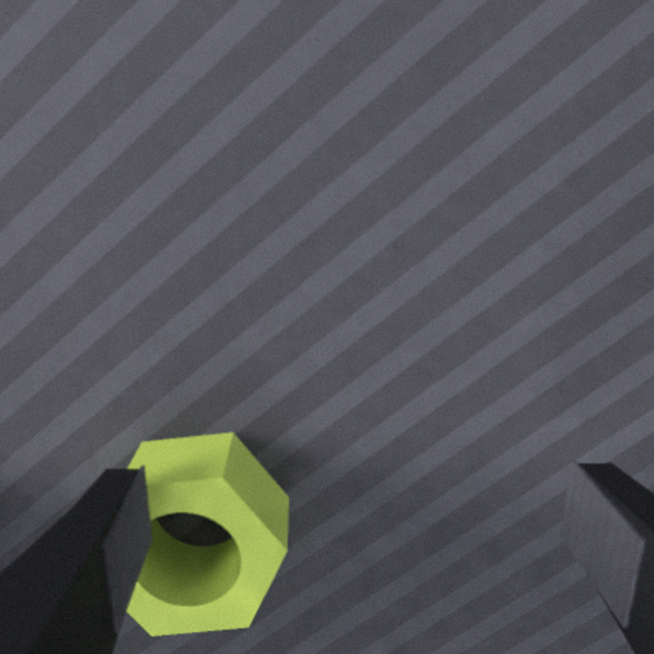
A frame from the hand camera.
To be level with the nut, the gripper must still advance 10mm.
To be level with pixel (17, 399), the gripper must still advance 19mm.
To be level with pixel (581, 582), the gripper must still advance 17mm.
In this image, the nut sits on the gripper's left.
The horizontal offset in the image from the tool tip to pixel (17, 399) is 65mm left.
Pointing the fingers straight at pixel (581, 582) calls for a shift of 52mm right and 33mm down.
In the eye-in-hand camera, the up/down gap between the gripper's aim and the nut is 23mm down.
